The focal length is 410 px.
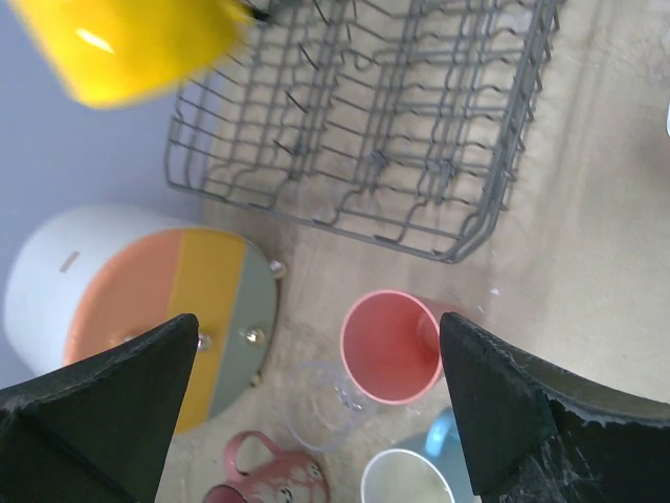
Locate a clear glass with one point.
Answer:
[319, 403]

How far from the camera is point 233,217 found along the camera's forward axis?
1.984ft

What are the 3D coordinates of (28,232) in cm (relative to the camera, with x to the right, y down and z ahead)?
(-36.0, -2.7, 46.5)

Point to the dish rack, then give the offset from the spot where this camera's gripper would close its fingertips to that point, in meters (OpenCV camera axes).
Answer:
[419, 126], offset (0.096, -0.168, 0.304)

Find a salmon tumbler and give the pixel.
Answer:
(389, 348)

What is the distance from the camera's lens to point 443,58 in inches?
17.50

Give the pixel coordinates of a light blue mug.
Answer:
(419,482)

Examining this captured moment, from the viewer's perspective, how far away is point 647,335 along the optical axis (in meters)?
0.328

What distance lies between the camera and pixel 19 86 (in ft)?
1.431

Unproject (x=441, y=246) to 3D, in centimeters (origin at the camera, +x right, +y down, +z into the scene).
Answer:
(10.6, -0.9, 43.0)

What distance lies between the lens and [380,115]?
479mm

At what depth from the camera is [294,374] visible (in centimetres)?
52.1

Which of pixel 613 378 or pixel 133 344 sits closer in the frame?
pixel 133 344

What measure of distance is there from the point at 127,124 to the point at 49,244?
20.6cm

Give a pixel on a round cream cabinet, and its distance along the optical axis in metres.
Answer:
(136,304), 0.367 metres

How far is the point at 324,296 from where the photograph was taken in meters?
0.506

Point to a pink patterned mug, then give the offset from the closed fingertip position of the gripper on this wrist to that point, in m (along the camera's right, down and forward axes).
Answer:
[267,477], offset (-0.070, 0.212, 0.284)

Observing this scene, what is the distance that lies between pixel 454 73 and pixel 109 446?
45.4cm

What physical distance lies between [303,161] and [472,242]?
0.247 m

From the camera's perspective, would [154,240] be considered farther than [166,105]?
No

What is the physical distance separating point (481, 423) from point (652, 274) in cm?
31.3

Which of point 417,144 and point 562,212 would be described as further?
point 417,144

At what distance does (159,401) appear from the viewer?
11.5 cm
